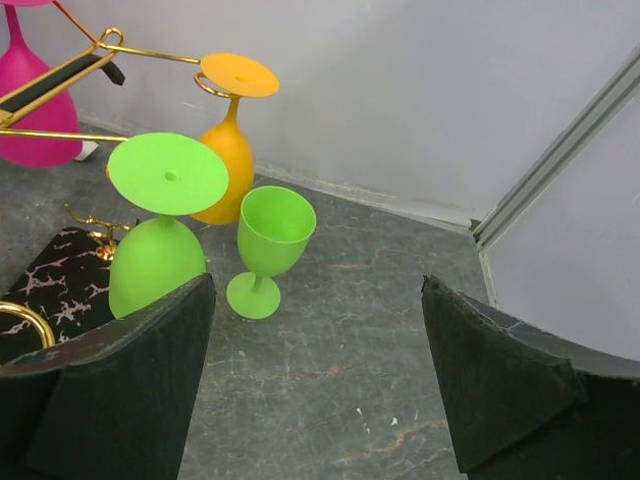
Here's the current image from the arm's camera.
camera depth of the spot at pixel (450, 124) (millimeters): 638
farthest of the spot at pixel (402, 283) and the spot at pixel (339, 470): spot at pixel (402, 283)
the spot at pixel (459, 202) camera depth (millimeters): 768
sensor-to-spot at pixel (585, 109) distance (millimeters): 601
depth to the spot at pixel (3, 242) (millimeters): 493
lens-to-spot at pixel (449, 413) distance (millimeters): 119
